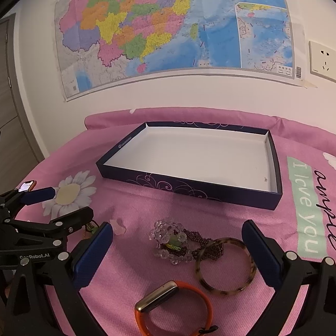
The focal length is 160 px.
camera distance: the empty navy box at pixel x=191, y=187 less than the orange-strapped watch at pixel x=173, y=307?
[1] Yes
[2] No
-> [2] No
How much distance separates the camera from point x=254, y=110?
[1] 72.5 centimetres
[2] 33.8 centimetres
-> [2] 33.8 centimetres
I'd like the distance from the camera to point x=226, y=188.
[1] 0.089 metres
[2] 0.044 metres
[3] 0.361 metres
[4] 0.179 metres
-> [4] 0.179 metres
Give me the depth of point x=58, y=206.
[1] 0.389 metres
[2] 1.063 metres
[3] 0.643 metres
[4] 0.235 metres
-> [4] 0.235 metres
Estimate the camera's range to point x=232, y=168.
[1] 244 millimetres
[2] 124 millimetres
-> [1] 244 millimetres
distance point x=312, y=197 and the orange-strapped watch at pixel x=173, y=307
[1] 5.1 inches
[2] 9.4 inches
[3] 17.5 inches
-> [2] 9.4 inches
